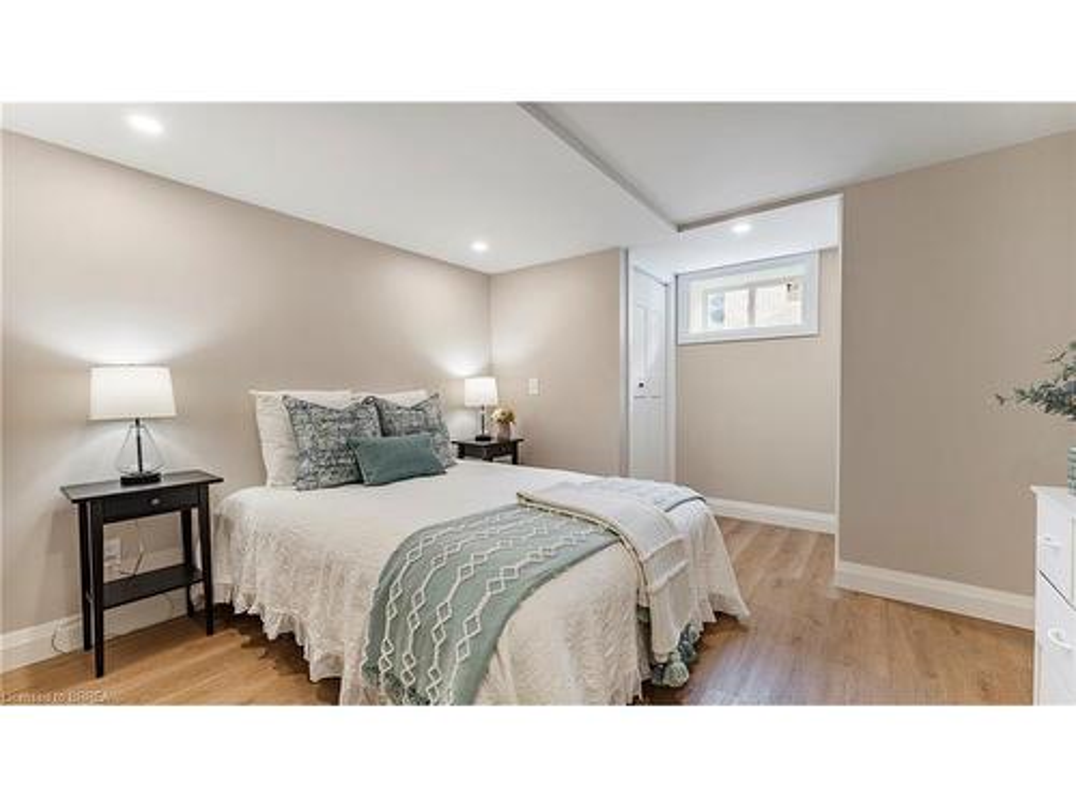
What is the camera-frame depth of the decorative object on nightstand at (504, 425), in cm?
387.1
